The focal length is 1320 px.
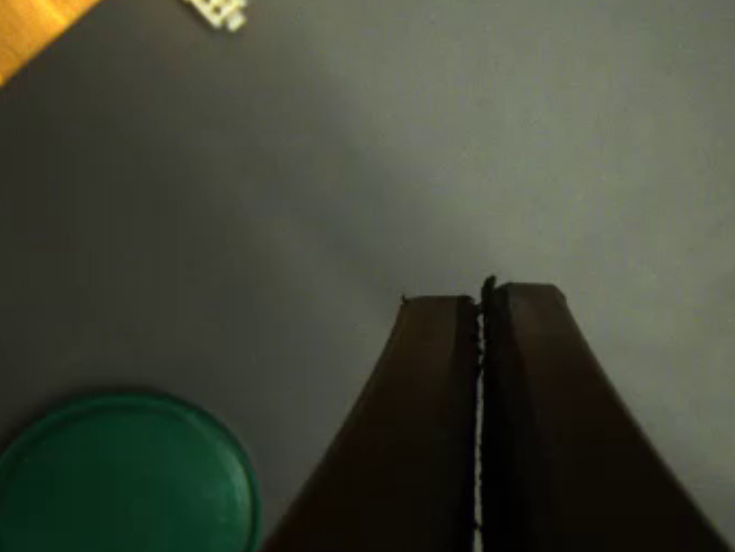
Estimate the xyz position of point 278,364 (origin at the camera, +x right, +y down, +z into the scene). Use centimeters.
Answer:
(-2.6, 2.6, 39.2)

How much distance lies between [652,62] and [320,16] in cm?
9.9

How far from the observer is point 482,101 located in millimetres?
384

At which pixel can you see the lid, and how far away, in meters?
(119,515), 0.384 meters

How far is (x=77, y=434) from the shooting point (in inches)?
14.97

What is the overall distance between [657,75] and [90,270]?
17.3 cm

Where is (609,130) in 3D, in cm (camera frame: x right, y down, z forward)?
(7.2, -4.3, 38.9)

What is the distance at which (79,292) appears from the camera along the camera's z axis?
15.08 inches

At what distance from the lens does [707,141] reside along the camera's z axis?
1.288 feet

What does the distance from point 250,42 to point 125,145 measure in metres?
0.045

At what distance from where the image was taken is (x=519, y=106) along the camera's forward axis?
38.5 centimetres

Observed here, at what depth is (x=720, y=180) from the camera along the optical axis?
1.297 ft

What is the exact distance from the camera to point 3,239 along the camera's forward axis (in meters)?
0.377

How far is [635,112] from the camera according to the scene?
38.9 cm

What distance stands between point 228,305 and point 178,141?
0.049 m
